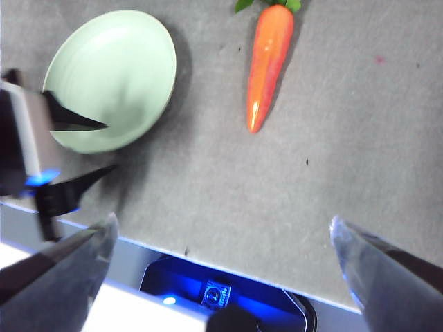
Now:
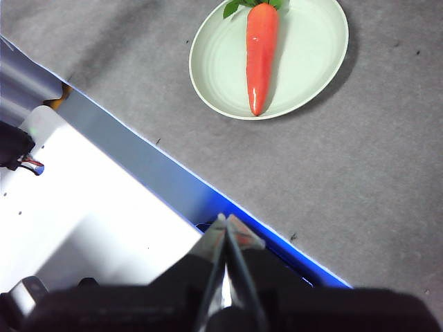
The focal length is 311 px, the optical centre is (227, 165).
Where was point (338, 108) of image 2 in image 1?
[190, 119]
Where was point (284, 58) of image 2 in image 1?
[131, 88]
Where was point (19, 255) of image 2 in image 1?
out of view
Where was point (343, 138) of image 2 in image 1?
[202, 145]
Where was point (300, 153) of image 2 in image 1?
[170, 171]
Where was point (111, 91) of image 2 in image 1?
out of view
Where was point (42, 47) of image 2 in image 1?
out of view
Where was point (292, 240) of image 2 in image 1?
[186, 254]
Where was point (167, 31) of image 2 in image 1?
hidden
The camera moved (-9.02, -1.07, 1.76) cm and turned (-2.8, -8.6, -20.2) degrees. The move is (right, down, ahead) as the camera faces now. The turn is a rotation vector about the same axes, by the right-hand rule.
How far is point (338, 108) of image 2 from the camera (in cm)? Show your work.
In image 1: (190, 119)
Lens distortion: small
With the camera's turn undone = (190, 119) rotated by (2.8, 8.6, 20.2) degrees = (257, 102)
Parallax in x = 257 - 338 = -81 px
Pixels from centre = 257 - 227 = 30 px
Depth = (focal length * move right - pixels from centre * move ahead) / parallax = (311 * (-9.02) - 30 * 1.76) / (-81) = (-2805.22 - 52.8) / (-81) = -2858.02 / (-81) = 35.3 cm
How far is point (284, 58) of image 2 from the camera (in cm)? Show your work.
In image 1: (131, 88)
Lens distortion: small
With the camera's turn undone = (131, 88) rotated by (2.8, 8.6, 20.2) degrees = (213, 54)
Parallax in x = 213 - 284 = -71 px
Pixels from centre = 213 - 227 = -14 px
Depth = (focal length * move right - pixels from centre * move ahead) / parallax = (311 * (-9.02) - (-14) * 1.76) / (-71) = (-2805.22 - (-24.64)) / (-71) = -2780.58 / (-71) = 39.2 cm
